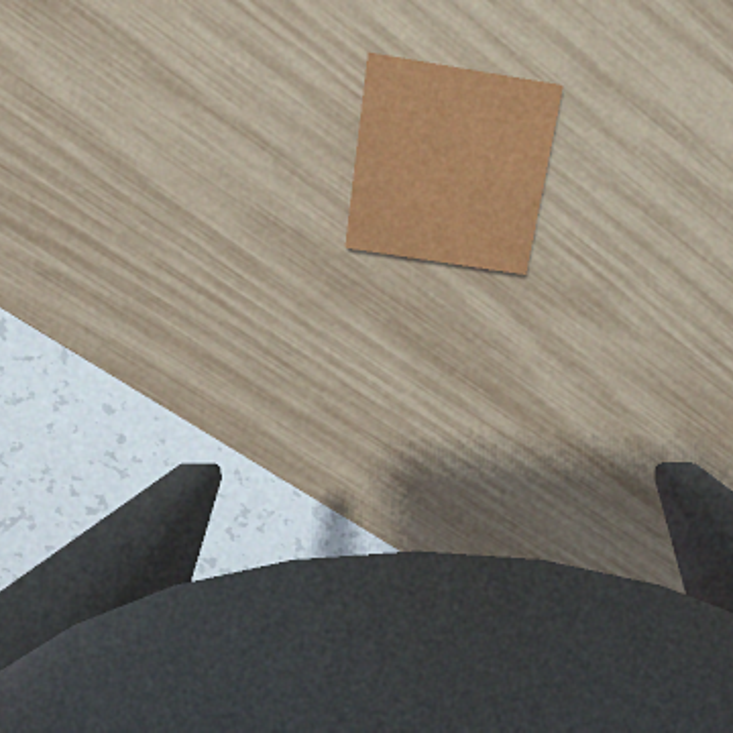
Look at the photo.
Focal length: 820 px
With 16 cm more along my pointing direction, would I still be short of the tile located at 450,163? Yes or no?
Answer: no
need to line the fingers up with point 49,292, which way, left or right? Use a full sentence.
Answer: In the photo, point 49,292 is found to the left of the gripper.
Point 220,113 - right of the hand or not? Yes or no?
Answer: no
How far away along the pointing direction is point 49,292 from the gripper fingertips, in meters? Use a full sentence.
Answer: Looking down the gripper's axis, the fingertips are behind point 49,292 by 0.095 m.
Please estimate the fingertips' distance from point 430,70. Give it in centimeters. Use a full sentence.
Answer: The gap from the gripper tips to point 430,70 is around 11.0 cm.
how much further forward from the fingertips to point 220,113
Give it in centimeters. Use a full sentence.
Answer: Projected onto the approach axis, the distance from the fingertips to point 220,113 comes to 10.1 cm.
